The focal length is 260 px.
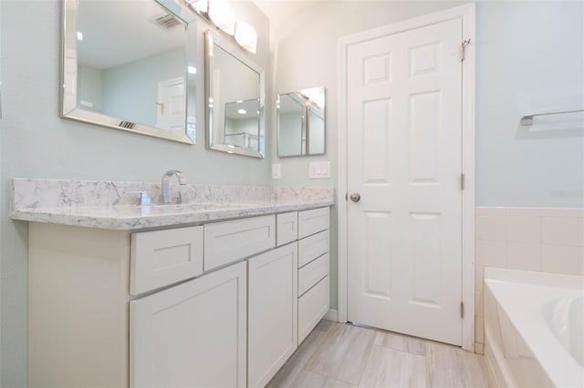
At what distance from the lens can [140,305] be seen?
2.05 feet

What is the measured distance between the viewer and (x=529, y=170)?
57.0 inches

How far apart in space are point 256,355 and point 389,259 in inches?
43.5

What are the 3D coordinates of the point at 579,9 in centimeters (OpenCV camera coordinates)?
(151, -97, 138)

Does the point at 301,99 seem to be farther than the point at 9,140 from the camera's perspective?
Yes

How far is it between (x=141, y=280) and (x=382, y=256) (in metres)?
1.54

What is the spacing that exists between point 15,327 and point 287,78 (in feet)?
6.77

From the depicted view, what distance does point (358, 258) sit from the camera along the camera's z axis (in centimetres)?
186

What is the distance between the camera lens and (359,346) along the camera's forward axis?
1602 millimetres

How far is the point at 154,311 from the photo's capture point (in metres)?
0.66

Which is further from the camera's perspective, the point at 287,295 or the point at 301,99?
the point at 301,99

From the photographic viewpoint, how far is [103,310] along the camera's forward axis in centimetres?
64

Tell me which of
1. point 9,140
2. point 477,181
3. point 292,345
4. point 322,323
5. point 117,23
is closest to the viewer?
point 9,140

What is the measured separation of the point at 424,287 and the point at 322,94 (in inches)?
59.7

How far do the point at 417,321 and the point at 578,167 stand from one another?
1.23 m

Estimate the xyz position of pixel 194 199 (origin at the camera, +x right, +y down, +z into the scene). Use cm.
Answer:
(-54, 3, 146)

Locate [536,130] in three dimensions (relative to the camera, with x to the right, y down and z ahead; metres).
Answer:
(1.34, -0.35, 1.44)

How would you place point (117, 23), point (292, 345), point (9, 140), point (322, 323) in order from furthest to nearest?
point (322, 323)
point (292, 345)
point (117, 23)
point (9, 140)

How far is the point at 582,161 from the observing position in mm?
1351

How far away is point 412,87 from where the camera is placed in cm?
170

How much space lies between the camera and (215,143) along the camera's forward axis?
162 cm

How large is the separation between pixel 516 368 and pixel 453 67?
1.57 meters

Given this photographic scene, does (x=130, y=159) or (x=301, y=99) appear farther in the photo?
(x=301, y=99)
